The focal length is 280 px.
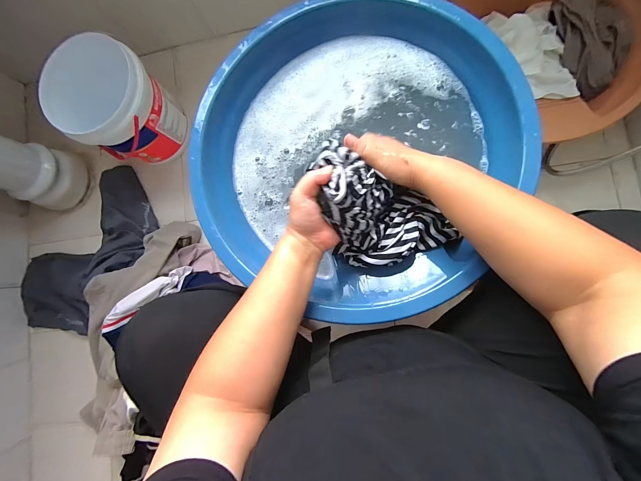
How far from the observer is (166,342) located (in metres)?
0.345

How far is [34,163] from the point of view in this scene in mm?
863

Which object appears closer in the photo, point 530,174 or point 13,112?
point 530,174

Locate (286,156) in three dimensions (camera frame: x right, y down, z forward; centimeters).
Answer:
(-6.0, -14.6, 48.4)

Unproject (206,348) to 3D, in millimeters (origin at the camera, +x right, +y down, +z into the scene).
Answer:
(-125, 119, 302)

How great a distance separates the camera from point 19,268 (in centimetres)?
107.1

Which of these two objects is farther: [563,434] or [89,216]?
[89,216]

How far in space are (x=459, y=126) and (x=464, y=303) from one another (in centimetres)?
27.5

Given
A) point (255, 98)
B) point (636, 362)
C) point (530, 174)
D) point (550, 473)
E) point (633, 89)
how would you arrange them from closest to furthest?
1. point (550, 473)
2. point (636, 362)
3. point (530, 174)
4. point (255, 98)
5. point (633, 89)

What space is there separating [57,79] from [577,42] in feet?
4.118

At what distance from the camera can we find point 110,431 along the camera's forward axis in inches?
28.05

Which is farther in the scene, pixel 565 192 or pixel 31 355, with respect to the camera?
pixel 31 355

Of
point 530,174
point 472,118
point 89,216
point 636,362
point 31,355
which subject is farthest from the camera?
point 89,216

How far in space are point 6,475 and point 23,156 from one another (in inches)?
39.22

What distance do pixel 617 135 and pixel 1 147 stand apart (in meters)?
1.718

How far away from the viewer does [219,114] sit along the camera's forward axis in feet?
1.473

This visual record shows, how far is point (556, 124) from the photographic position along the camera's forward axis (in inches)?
25.93

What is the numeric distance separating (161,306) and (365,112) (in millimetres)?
414

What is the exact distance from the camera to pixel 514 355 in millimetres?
332

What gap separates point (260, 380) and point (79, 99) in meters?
0.895

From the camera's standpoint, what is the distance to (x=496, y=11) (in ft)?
2.429

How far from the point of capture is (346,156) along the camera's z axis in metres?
0.320

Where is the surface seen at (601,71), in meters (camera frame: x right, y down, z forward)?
(0.655, -0.395, 0.645)
